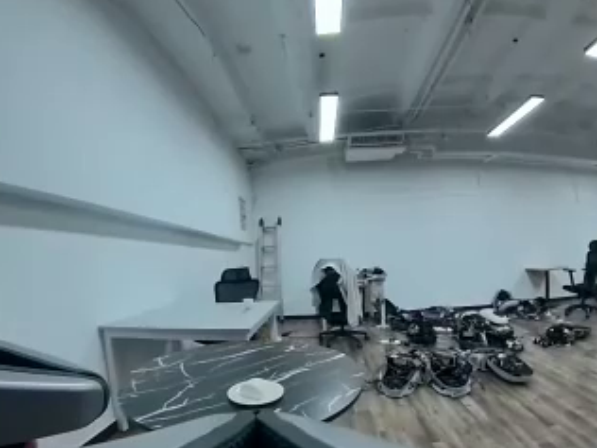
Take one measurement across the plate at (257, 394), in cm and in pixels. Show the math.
True size ≈ 14.9 cm
Edges: (227, 393), (282, 393)
Size in pixels = 282 - 227 = 55 px
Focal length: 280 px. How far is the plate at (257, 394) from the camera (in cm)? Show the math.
Distance from the camera = focal length * true size / size in pixels = 280 * 14.9 / 55 = 75.9 cm
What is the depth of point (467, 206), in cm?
442.5
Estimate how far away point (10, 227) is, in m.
1.076
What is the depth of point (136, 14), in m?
1.732
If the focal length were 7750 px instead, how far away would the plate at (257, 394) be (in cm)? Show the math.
Distance from the camera = focal length * true size / size in pixels = 7750 * 14.9 / 55 = 2099.5 cm
